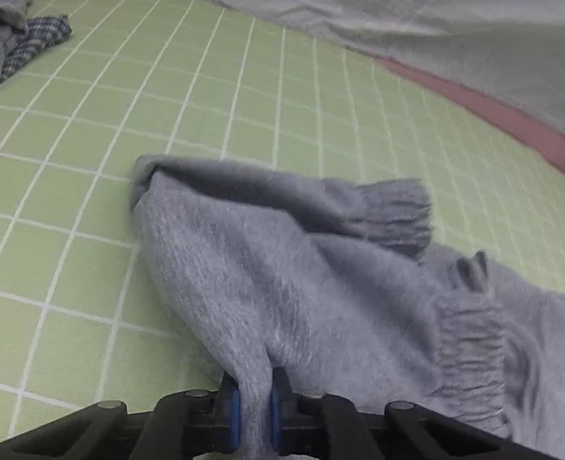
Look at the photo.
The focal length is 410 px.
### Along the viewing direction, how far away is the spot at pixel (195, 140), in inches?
Approximately 10.6 in

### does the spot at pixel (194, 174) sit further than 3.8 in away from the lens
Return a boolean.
True

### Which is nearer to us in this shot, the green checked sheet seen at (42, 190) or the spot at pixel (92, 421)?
The spot at pixel (92, 421)

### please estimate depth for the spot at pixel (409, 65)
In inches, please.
Approximately 19.4 in

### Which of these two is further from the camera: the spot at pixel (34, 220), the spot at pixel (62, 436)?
The spot at pixel (34, 220)

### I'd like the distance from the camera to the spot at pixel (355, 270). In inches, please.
Approximately 7.7 in

